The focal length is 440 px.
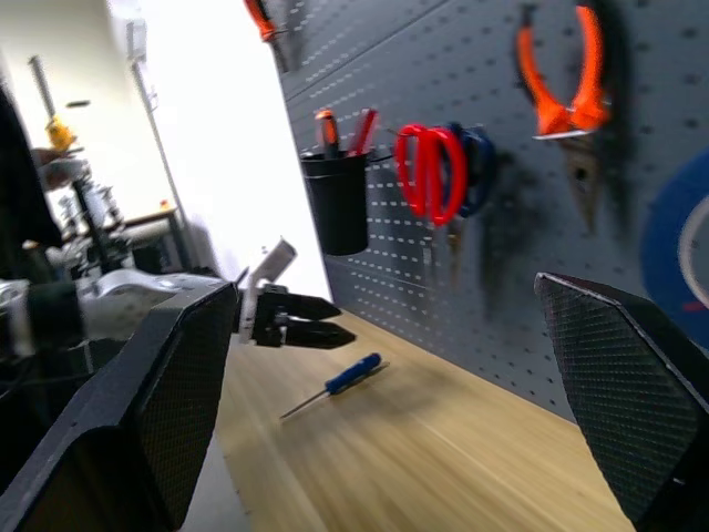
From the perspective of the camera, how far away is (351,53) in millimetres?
519

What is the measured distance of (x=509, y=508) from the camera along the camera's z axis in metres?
0.341

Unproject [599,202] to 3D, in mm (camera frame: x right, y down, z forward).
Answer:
(175, -44, 302)

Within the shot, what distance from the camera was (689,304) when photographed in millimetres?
215

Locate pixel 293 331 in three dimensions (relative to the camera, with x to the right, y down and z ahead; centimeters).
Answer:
(-6.3, 7.4, 48.6)

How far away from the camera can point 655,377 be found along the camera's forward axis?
65mm

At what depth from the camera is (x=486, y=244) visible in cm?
41.6

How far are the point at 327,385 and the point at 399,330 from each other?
0.146m

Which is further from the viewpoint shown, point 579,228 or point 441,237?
point 441,237

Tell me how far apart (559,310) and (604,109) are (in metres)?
0.236

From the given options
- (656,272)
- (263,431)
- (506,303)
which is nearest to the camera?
(656,272)

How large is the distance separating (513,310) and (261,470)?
31.0 cm

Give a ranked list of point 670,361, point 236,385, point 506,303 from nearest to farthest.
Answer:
point 670,361, point 506,303, point 236,385

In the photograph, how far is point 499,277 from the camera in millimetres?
417

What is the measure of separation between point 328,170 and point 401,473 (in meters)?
0.325

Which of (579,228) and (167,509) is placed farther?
(579,228)

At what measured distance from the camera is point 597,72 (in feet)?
0.869

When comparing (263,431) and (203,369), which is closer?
(203,369)

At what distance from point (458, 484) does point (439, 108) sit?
0.343 m

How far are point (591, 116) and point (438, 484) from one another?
31.6cm

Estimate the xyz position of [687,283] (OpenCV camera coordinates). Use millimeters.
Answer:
(167, 9, 213)

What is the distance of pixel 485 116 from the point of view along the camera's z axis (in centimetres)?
36.9

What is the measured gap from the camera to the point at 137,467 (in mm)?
60
